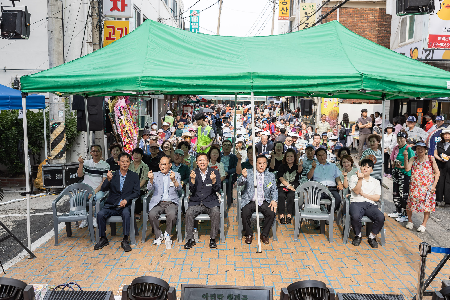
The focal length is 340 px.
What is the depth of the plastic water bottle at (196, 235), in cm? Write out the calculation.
Edge pixels: (195, 227), (196, 242)
Real size ≈ 24.4 cm
Size in pixels = sqrt((196 - 195)^2 + (242 - 227)^2) = 15 px
Distance = focal length * real size / size in pixels = 340 * 24.4 / 15 = 553.1 cm
